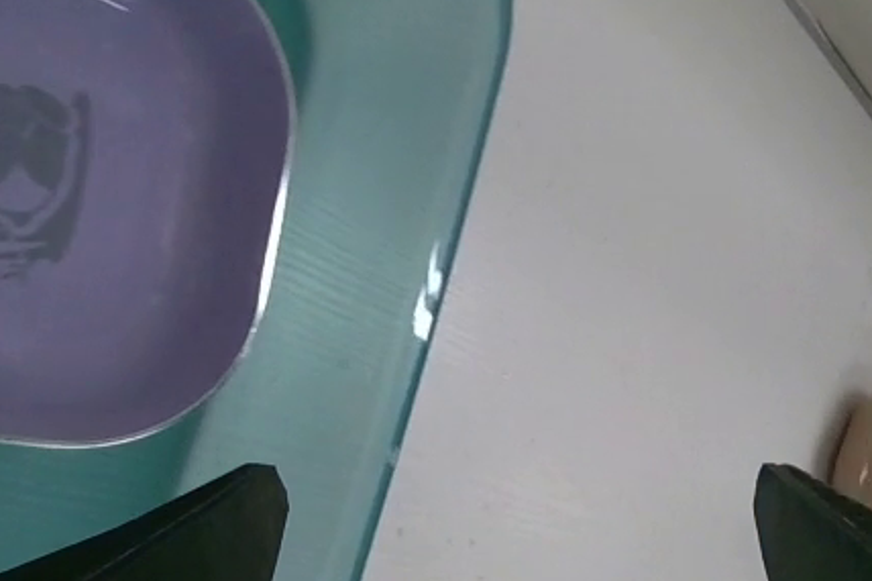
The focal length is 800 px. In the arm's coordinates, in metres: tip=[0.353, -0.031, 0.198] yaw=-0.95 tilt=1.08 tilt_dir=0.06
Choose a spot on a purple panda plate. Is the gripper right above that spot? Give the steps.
Purple panda plate: pixel (90, 86)
Spot straight below the gripper: (161, 422)
Offset right in the image ≈ -0.027 m
Offset up in the image ≈ 0.105 m
Image right, in the arm's axes = (cos(yaw), sin(yaw)) = (cos(-0.95), sin(-0.95)) = (0.582, -0.813)
Image up, in the arm's axes = (-sin(yaw), cos(yaw)) = (0.813, 0.582)
Move = offset right * image right + offset up * image up = -0.027 * (0.582, -0.813) + 0.105 * (0.813, 0.582) = (0.070, 0.083) m
Target = tip + move = (0.353, -0.031) + (0.070, 0.083) = (0.423, 0.052) m
Length of the move = sqrt(0.070^2 + 0.083^2) = 0.109 m
Lined up (within 0.02 m)? 0.109 >= 0.02, so no
